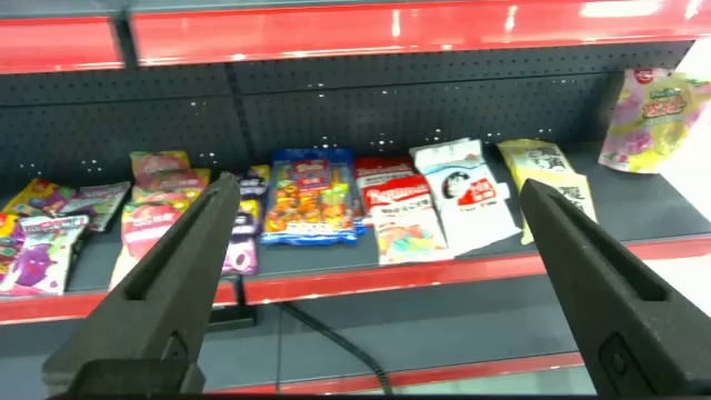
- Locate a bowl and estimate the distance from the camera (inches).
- There isn't a bowl in this view.
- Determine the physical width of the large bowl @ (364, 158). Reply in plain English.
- This photo doesn't show any large bowl.
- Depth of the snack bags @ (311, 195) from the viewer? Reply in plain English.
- That's 26 inches.
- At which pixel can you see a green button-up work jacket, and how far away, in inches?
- This photo doesn't show any green button-up work jacket.
